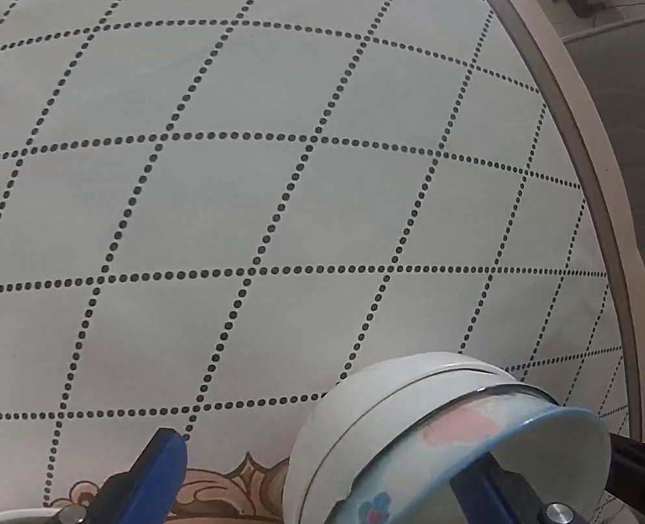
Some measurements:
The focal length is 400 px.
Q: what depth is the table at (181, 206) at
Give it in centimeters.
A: Approximately 15.4 centimeters.
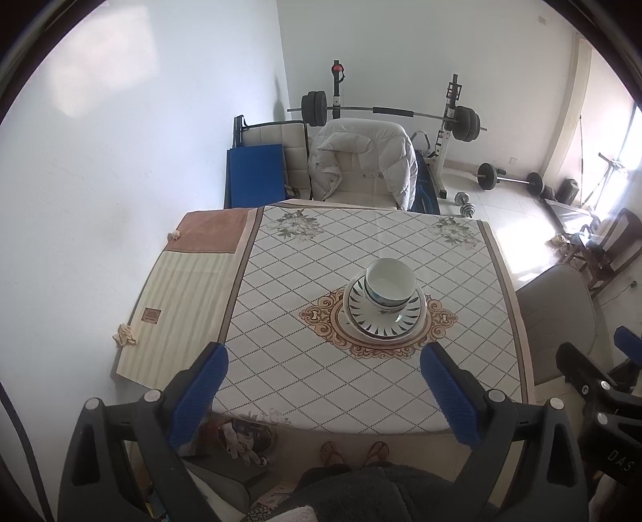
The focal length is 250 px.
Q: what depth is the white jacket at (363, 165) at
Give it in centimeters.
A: Approximately 122.5 centimeters.
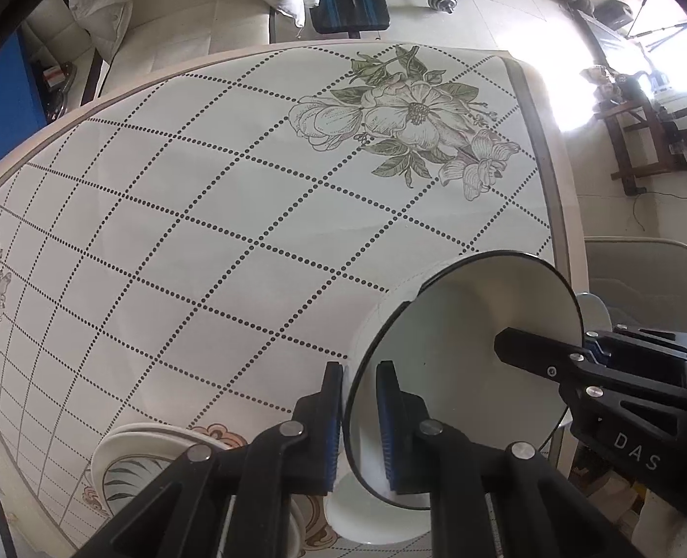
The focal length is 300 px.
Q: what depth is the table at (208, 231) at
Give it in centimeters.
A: Approximately 20.4 centimeters.
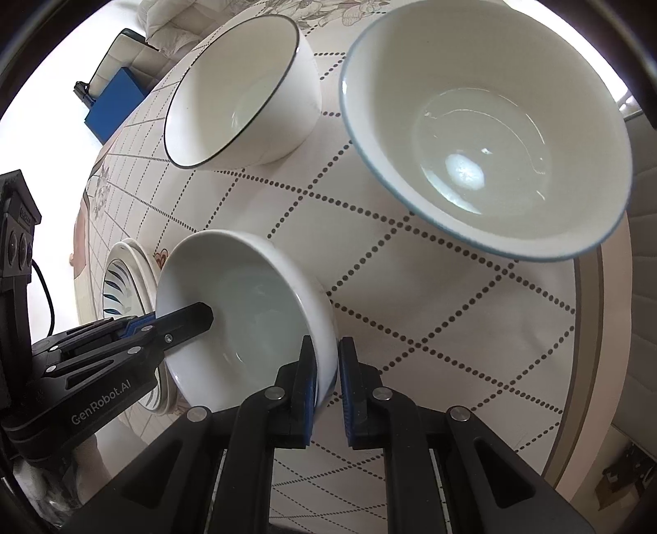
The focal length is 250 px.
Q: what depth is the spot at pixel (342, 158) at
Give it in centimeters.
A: Approximately 14.3 centimeters.
